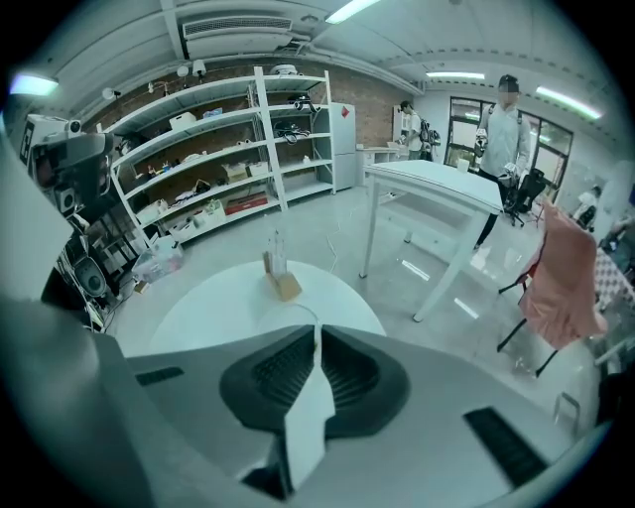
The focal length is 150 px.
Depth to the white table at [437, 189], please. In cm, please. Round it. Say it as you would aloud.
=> forty-two centimetres
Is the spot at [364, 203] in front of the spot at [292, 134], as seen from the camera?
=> nope
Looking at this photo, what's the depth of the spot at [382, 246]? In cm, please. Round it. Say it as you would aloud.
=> one hundred thirty-five centimetres
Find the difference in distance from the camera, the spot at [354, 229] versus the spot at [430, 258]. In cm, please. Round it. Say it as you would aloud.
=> forty-six centimetres
